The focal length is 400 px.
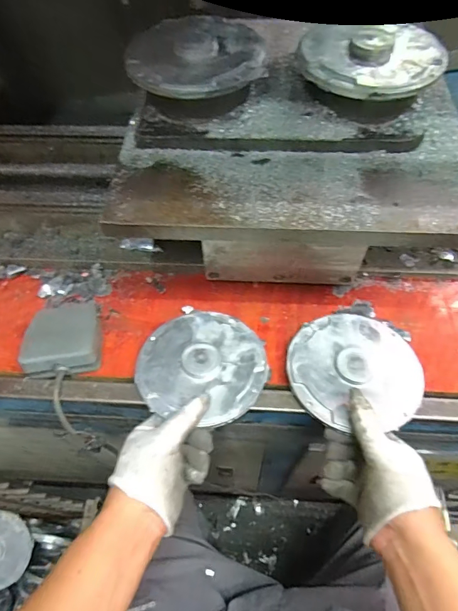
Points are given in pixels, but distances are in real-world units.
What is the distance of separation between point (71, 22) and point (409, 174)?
66.2cm

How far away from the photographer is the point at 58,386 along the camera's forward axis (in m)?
0.43

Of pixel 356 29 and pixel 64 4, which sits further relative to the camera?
pixel 64 4

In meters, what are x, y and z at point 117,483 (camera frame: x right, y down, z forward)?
(-0.096, 0.153, 0.347)

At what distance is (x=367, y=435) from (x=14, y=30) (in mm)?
792

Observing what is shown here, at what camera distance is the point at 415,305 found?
0.49m

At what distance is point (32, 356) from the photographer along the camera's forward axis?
0.43 meters

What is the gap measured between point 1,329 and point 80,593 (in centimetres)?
31.2

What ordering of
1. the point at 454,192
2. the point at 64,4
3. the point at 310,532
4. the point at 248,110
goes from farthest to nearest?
1. the point at 310,532
2. the point at 64,4
3. the point at 248,110
4. the point at 454,192

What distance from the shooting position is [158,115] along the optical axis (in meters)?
0.42

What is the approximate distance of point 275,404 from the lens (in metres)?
0.42

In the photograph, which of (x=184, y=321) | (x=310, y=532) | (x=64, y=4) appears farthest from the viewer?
(x=310, y=532)

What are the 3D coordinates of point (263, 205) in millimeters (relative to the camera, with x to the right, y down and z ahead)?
(31, -91, 368)

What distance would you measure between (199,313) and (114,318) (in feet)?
0.35

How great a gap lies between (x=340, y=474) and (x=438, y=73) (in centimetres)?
38.7

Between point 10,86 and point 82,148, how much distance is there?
0.724 ft

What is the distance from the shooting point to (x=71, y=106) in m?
0.79

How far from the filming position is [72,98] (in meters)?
0.78

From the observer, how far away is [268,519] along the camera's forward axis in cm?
109.1

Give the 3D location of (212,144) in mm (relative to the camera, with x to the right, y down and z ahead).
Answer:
(-16, -160, 400)

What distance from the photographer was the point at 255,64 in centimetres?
38.5

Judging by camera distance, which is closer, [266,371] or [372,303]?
[266,371]

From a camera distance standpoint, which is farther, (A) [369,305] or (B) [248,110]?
(A) [369,305]
